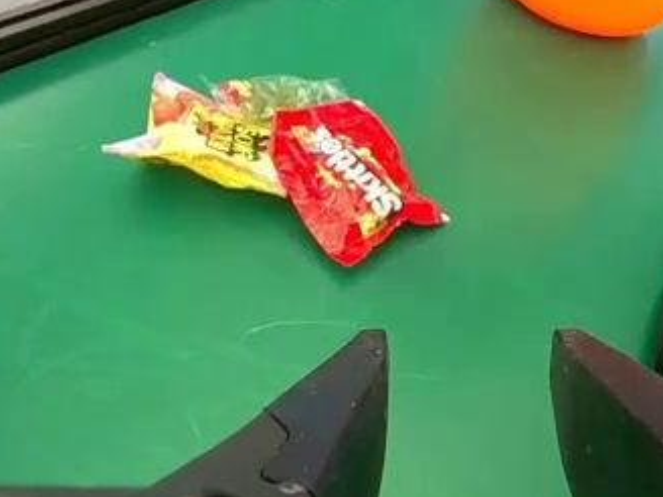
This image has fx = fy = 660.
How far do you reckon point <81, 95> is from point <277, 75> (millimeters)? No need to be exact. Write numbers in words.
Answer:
Ninety-six millimetres
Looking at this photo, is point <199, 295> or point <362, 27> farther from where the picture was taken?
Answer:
Point <362, 27>
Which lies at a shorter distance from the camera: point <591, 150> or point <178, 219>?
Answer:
Point <178, 219>
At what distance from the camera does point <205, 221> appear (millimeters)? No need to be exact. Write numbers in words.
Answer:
Two hundred eighty-eight millimetres
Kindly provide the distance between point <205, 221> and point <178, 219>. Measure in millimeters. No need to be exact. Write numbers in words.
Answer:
Eleven millimetres
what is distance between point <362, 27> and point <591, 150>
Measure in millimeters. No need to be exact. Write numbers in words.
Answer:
One hundred sixty-one millimetres
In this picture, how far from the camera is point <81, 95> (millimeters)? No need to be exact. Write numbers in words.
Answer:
Three hundred thirty-two millimetres
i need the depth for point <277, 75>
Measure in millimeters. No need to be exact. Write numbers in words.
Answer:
Three hundred thirty-six millimetres
